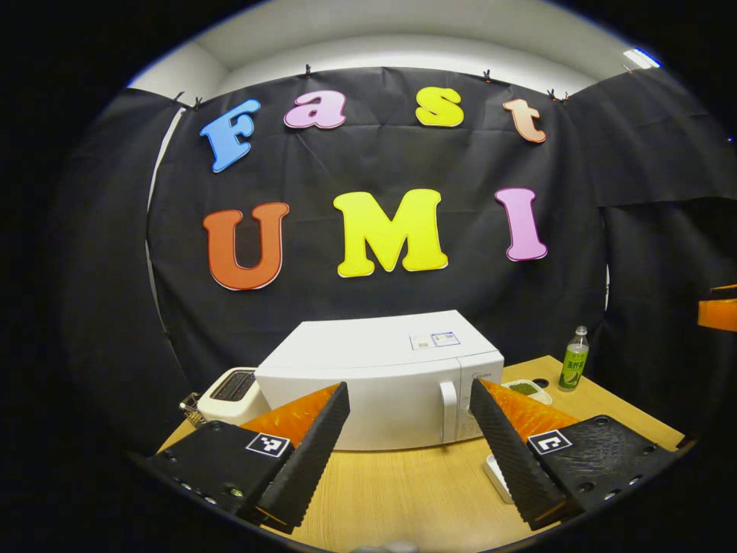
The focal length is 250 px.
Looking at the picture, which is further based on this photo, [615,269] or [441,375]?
[615,269]

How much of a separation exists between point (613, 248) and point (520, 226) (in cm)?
40.8

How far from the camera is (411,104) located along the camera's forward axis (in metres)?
0.73

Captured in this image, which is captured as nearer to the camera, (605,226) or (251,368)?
(251,368)

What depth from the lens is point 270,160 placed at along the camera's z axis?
72.7cm

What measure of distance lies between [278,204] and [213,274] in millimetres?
345

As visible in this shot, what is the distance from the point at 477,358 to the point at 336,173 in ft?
2.42

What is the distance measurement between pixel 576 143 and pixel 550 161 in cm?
22.1

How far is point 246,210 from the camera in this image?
73.3 cm

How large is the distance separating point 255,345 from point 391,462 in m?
0.60

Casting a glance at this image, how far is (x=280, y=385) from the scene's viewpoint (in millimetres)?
338

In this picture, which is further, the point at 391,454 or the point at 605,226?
the point at 605,226

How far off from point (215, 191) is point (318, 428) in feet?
3.02

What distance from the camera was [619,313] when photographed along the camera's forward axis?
0.54 m

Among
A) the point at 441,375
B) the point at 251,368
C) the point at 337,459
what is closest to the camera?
the point at 441,375

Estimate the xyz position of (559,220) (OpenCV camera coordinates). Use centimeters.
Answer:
(68.7, -24.3, 68.0)

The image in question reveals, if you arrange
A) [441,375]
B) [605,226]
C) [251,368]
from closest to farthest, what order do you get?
[441,375] → [251,368] → [605,226]

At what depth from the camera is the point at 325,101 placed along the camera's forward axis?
2.340 ft

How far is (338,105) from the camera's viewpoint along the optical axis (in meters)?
0.72

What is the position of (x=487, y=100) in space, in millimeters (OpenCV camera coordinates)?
(463, -891, 711)

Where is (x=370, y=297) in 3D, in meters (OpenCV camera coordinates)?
(0.005, 0.077, 0.792)

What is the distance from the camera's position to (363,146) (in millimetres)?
747

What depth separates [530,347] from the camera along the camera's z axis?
0.74 metres
